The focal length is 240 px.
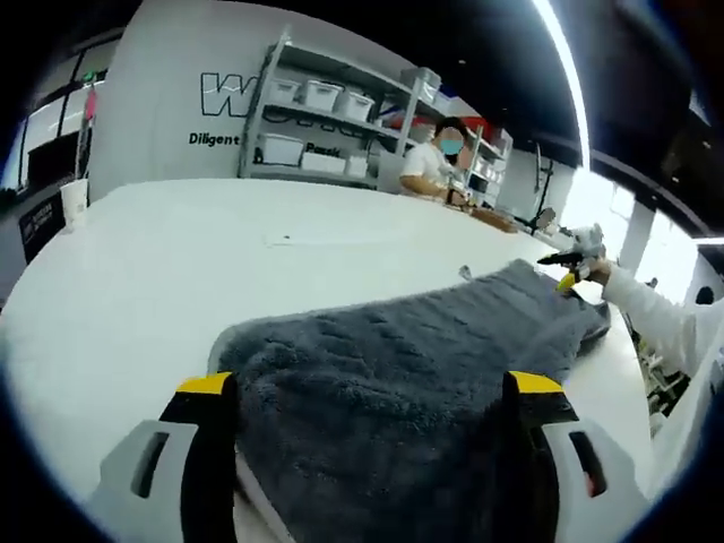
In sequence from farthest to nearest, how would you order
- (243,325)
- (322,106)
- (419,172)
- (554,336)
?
(322,106)
(419,172)
(554,336)
(243,325)

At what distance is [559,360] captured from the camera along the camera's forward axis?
0.625 feet

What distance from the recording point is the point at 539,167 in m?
1.477

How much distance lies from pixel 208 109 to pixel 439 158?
84.81 inches

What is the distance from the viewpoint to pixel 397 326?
0.208 metres

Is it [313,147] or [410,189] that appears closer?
[410,189]

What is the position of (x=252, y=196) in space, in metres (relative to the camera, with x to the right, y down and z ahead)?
(-0.290, -0.193, 0.538)

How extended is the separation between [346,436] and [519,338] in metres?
0.220

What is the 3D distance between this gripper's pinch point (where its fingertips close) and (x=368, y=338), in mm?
63

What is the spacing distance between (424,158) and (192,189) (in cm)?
131.3

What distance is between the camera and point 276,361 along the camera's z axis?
0.466ft

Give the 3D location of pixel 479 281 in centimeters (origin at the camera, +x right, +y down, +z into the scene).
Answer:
(18.3, 1.4, 36.2)

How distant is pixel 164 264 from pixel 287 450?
23.4cm

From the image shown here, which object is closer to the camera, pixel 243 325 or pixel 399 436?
pixel 399 436

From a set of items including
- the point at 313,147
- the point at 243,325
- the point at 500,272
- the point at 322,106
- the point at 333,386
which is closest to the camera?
the point at 333,386

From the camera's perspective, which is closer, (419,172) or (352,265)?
(352,265)

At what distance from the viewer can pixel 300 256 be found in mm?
296

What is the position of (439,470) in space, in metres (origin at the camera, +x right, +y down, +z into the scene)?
(0.040, 0.108, 0.094)

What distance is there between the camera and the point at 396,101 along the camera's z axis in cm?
252.2

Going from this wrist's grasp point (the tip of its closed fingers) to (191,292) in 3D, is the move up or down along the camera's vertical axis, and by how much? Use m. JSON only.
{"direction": "up", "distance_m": 0.032}

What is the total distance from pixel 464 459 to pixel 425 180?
1486mm

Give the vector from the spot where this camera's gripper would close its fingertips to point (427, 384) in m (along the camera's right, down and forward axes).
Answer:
(0.046, 0.030, 0.031)

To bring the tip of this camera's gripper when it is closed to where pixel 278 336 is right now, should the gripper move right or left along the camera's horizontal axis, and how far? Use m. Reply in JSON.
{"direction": "left", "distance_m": 0.062}

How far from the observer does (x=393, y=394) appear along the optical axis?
0.141 metres

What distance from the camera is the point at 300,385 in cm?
13.0

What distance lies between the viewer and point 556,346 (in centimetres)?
21.6

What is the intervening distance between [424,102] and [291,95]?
154.1 cm
